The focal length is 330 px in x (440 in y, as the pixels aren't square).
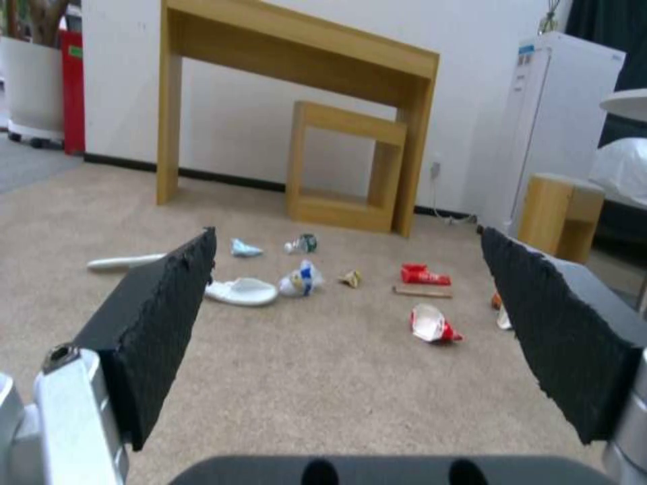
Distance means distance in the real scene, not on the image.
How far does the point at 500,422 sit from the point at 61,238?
1388 mm

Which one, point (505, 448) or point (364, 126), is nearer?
point (505, 448)

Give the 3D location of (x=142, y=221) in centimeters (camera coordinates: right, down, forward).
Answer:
(-77.1, -6.6, 135.4)

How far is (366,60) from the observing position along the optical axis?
165.7 cm

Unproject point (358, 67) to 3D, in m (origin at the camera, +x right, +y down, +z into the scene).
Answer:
(0.202, -0.798, 1.949)

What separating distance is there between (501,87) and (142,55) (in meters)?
2.614

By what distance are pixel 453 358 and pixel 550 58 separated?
5.865ft

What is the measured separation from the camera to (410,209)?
1.878 meters

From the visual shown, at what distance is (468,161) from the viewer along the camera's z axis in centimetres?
263.5

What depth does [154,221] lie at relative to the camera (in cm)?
138.2

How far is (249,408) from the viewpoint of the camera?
63.9cm

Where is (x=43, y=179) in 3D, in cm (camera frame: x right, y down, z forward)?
(-139.9, -23.4, 158.1)

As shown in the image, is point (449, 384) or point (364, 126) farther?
point (364, 126)

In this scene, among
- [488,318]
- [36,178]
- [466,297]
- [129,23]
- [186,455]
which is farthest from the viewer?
[129,23]

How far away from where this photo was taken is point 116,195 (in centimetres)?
159.0

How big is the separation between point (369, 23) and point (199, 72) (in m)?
1.180

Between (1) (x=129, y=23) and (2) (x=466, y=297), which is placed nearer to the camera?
(2) (x=466, y=297)

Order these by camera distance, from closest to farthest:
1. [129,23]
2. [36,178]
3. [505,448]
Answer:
[505,448], [36,178], [129,23]

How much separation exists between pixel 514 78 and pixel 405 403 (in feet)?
6.984

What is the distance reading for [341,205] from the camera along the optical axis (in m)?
1.892

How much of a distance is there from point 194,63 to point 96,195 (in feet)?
2.980

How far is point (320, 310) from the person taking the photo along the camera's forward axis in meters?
1.015

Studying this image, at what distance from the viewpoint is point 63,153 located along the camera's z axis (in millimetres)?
2095
